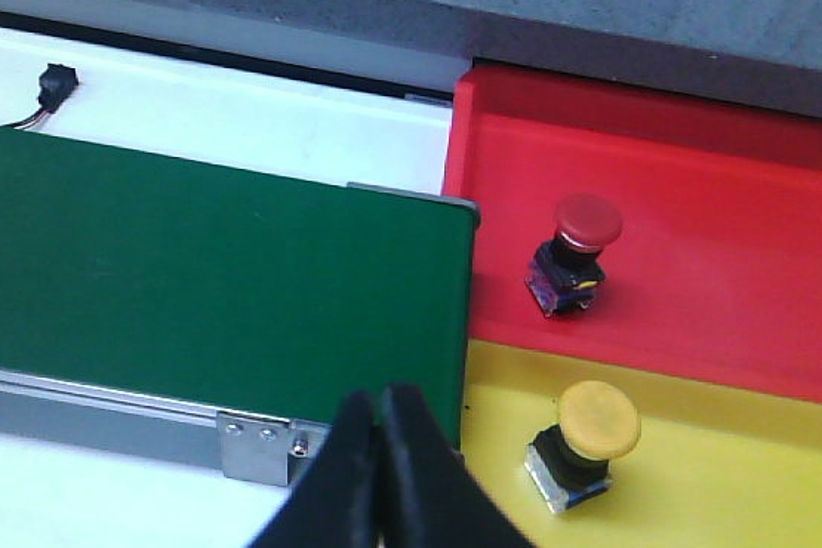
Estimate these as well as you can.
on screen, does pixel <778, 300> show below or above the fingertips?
Above.

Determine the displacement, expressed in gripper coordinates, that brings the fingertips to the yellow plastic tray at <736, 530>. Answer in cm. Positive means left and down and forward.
-18.4, 20.4, 21.2

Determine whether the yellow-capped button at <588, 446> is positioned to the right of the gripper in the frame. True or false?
True.

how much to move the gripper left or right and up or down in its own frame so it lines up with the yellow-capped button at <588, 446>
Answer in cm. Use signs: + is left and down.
-9.2, 13.0

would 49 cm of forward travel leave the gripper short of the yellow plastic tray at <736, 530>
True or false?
False.

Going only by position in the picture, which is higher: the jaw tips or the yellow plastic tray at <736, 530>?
The jaw tips.

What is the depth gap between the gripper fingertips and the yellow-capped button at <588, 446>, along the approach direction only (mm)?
181

